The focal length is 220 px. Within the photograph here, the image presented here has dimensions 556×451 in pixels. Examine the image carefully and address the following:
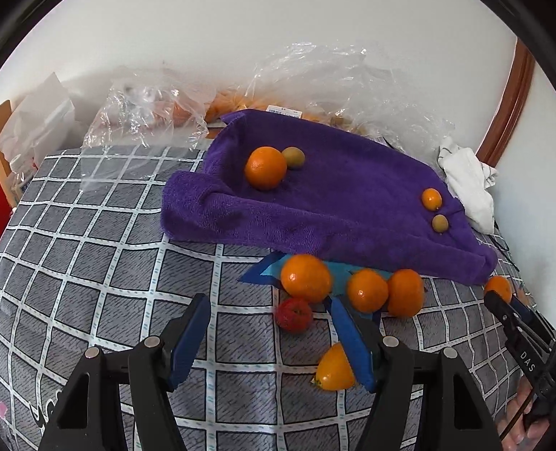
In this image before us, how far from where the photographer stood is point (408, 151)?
347 mm

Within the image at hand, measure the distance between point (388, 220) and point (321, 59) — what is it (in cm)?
29.8

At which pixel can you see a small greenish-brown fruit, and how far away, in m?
(294, 157), 0.239 m

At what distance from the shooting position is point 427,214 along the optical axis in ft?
0.87

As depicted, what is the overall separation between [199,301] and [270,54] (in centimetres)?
40.2

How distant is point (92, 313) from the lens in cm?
10.2

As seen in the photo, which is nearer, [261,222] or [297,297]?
[297,297]

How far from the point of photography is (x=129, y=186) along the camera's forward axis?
18.8 cm

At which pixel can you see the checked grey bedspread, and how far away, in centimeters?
(95, 243), 13.8 centimeters

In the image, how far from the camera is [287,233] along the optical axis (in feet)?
0.53

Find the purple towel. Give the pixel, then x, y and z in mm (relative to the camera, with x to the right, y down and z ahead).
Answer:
[347, 207], at (73, -20, 227)

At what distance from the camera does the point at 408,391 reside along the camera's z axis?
4.4 centimetres

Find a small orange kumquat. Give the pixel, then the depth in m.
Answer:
(432, 198), 0.264 m

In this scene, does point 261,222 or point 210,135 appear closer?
point 261,222

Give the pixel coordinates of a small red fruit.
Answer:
(294, 315)

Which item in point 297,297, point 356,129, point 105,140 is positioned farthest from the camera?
point 356,129

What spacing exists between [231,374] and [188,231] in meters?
0.10

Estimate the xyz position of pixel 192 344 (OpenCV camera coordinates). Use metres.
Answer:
(-0.035, 0.049, 0.076)

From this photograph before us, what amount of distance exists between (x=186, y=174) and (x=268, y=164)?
74mm

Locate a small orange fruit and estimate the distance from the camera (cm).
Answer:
[334,369], 10.2 cm

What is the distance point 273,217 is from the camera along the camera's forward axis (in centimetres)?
15.5

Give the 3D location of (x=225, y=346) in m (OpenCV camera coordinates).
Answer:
(-0.031, 0.072, 0.116)

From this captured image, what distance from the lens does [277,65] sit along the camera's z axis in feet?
1.02
